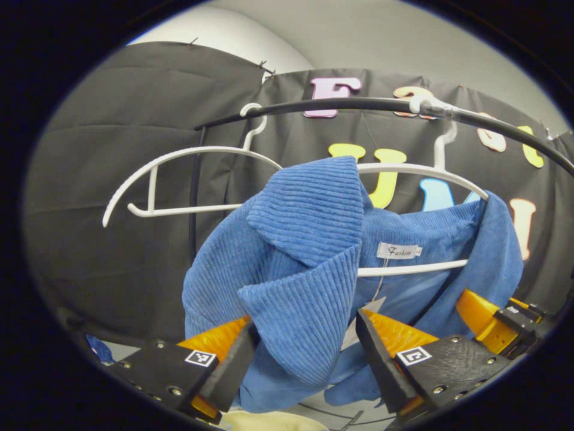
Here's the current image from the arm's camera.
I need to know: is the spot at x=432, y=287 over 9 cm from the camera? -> Yes
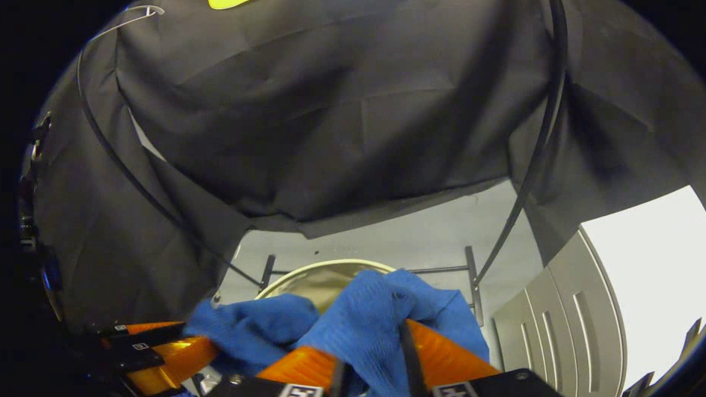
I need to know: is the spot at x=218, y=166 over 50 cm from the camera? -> Yes
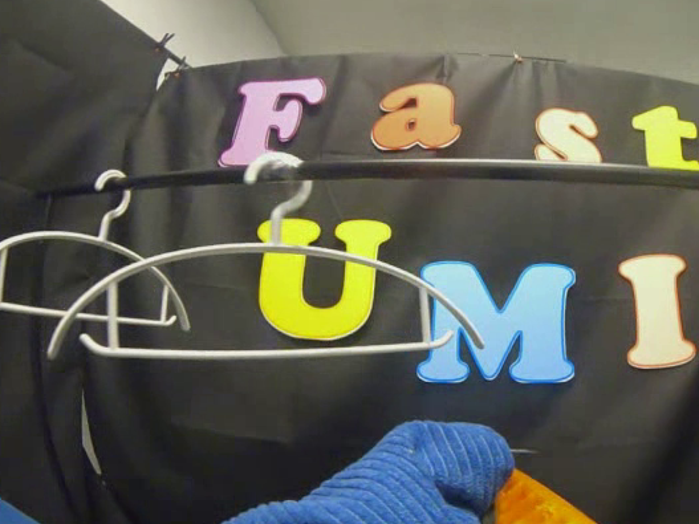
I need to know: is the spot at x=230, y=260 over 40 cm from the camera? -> Yes
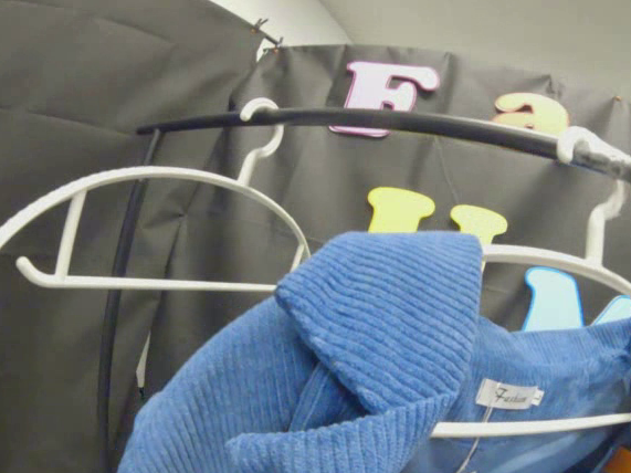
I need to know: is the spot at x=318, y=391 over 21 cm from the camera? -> No
